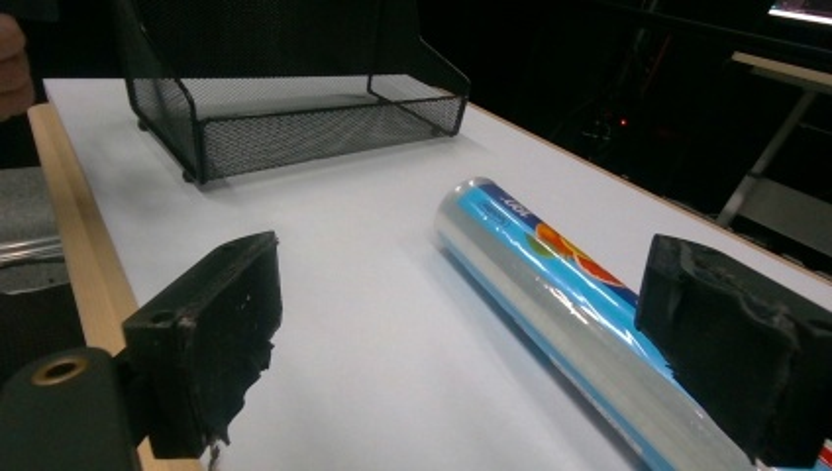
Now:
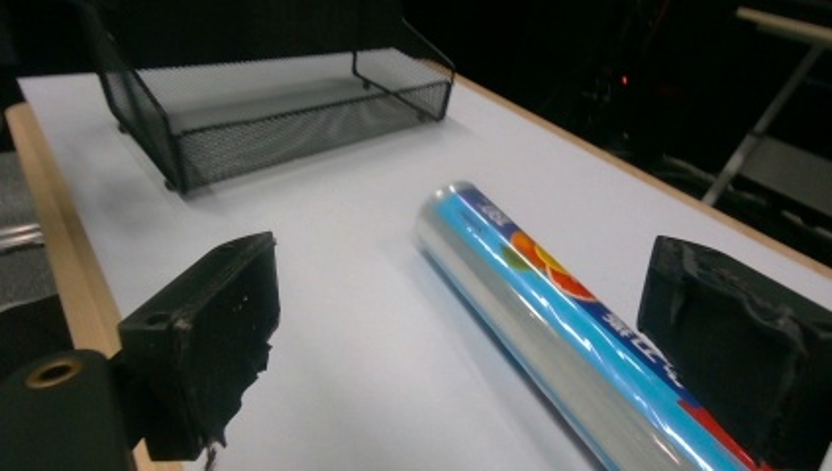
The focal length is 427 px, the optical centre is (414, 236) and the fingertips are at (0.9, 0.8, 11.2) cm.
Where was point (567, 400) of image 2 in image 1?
[600, 387]
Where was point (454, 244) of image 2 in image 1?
[475, 236]
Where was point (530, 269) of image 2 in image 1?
[557, 258]
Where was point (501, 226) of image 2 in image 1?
[524, 217]
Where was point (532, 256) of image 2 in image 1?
[558, 244]
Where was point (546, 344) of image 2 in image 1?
[575, 330]
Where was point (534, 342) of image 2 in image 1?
[563, 329]
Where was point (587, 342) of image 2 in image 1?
[618, 326]
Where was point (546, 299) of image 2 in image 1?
[573, 286]
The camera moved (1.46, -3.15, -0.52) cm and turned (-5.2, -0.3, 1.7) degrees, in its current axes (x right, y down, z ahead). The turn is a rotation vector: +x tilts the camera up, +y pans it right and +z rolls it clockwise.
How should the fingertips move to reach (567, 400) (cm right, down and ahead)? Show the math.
Match in image 1: (600, 387)
Lens distortion: small
Without the rotation = (600, 387) rotated by (5.2, 0.3, -1.7) degrees = (601, 340)
Parallax in y = 340 - 400 = -60 px
Pixels from centre = 340 - 236 = 104 px
Depth = (focal length × move down - pixels from centre × move ahead) / parallax = (427 × (-3.15) - 104 × (-0.52)) / (-60) = (-1345.05 - (-54.08)) / (-60) = -1290.97 / (-60) = 21.5 cm
Right of the camera = (x - centre x) × depth / focal length = (567 - 414) × 21.5 / 427 = 7.7 cm
Down from the camera = (y - centre y) × depth / focal length = (400 - 236) × 21.5 / 427 = 8.3 cm
From the fingertips = (right, down, depth) - fingertips = (7.7, 8.3, 21.5) - (0.9, 0.8, 11.2) = (6.8, 7.5, 10.3) cm
Is that point where the fingertips would close? no
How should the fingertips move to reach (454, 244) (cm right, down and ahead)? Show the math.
Match in image 1: (475, 236)
Lens distortion: small
Without the rotation = (475, 236) rotated by (5.2, 0.3, -1.7) degrees = (477, 195)
Parallax in y = 195 - 244 = -49 px
Pixels from centre = 195 - 236 = -41 px
Depth = (focal length × move down - pixels from centre × move ahead) / parallax = (427 × (-3.15) - (-41) × (-0.52)) / (-49) = (-1345.05 - 21.32) / (-49) = -1366.37 / (-49) = 27.9 cm
Right of the camera = (x - centre x) × depth / focal length = (454 - 414) × 27.9 / 427 = 2.6 cm
Down from the camera = (y - centre y) × depth / focal length = (244 - 236) × 27.9 / 427 = 0.5 cm
From the fingertips = (right, down, depth) - fingertips = (2.6, 0.5, 27.9) - (0.9, 0.8, 11.2) = (1.7, -0.3, 16.7) cm
Is that point where the fingertips would close? no
